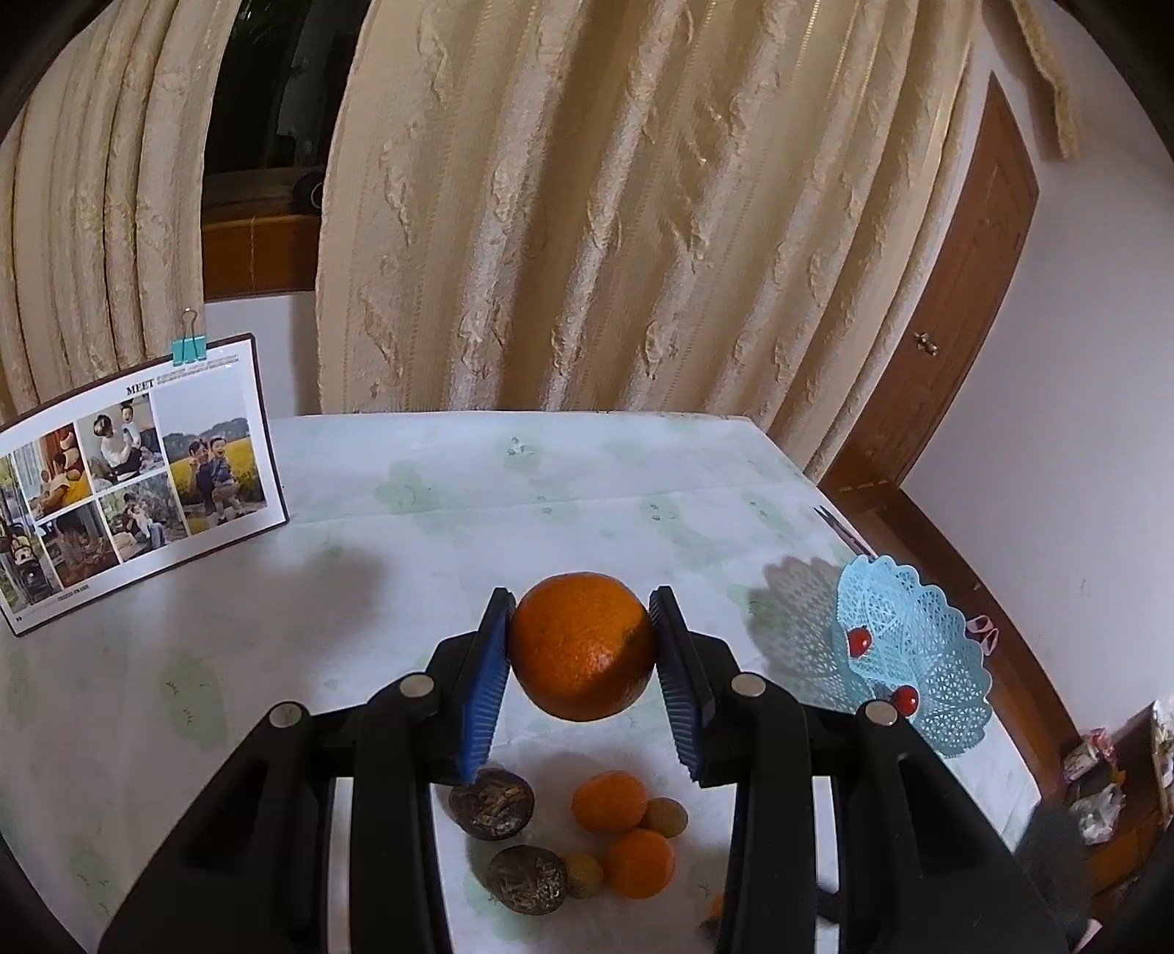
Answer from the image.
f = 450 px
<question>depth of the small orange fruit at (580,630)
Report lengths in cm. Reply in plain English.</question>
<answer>From the viewpoint of this photo, the small orange fruit at (580,630) is 9.8 cm away.</answer>
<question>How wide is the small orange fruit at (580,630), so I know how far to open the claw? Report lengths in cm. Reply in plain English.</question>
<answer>The width of the small orange fruit at (580,630) is 3.5 cm.</answer>
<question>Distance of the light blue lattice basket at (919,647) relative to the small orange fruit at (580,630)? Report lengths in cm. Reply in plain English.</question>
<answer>The straight-line distance between the small orange fruit at (580,630) and the light blue lattice basket at (919,647) is 43.7 cm.</answer>
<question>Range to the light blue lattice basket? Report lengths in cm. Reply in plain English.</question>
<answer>From the lens, the light blue lattice basket is about 33.9 cm away.</answer>
